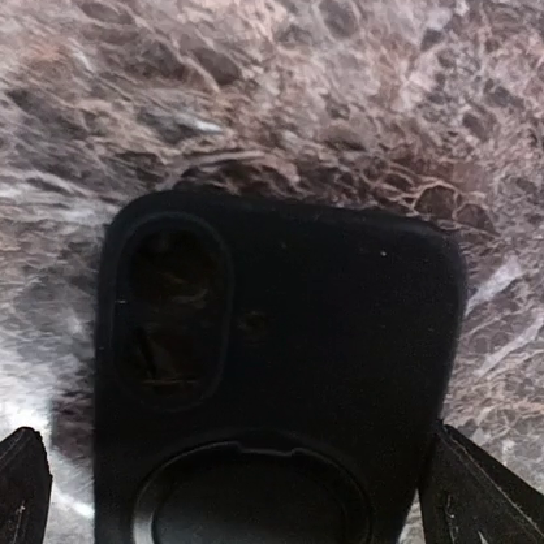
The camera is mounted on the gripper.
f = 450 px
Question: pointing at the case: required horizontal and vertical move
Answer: Roughly 0.008 m to the right and 0.031 m up.

